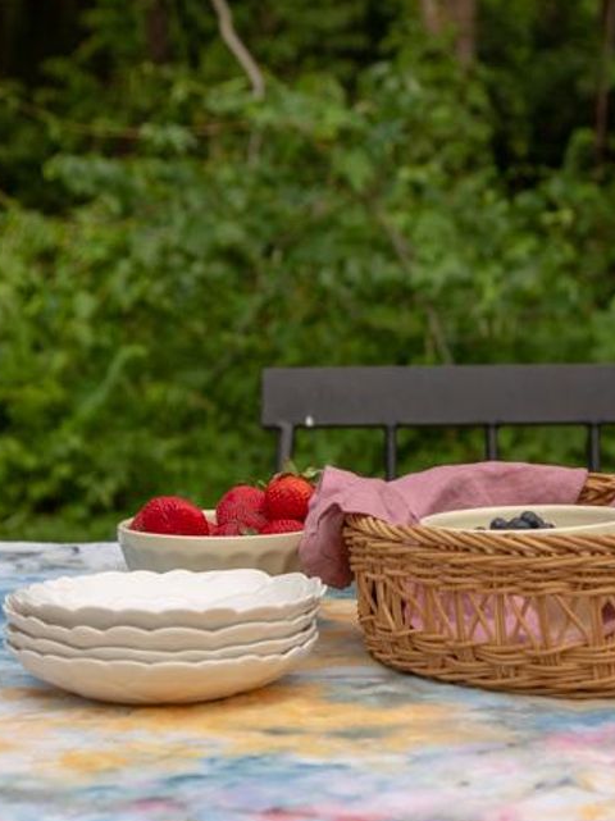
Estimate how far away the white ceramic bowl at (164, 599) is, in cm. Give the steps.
Opposite edges: (6, 599), (320, 599)
True size: about 20.0 cm
Apparent size = 320 - 6 = 314 px
Focal length: about 2080 px
Depth = focal length * true size / apparent size = 2080 * 20.0 / 314 = 132.5 cm
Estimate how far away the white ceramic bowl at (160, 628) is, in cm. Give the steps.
Opposite edges: (5, 628), (310, 637)
True size: about 18.4 cm
Apparent size = sqrt((310 - 5)^2 + (637 - 628)^2) = 305 px
Depth = focal length * true size / apparent size = 2080 * 18.4 / 305 = 125.5 cm
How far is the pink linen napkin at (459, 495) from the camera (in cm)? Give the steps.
Opposite edges: (309, 510), (579, 501)
True size: about 20.0 cm
Apparent size = sqrt((579 - 309)^2 + (510 - 501)^2) = 270 px
Depth = focal length * true size / apparent size = 2080 * 20.0 / 270 = 154.1 cm
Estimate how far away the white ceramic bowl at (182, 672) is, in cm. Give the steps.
Opposite edges: (12, 651), (312, 647)
True size: about 18.2 cm
Apparent size = sqrt((312 - 12)^2 + (651 - 647)^2) = 300 px
Depth = focal length * true size / apparent size = 2080 * 18.2 / 300 = 126.2 cm
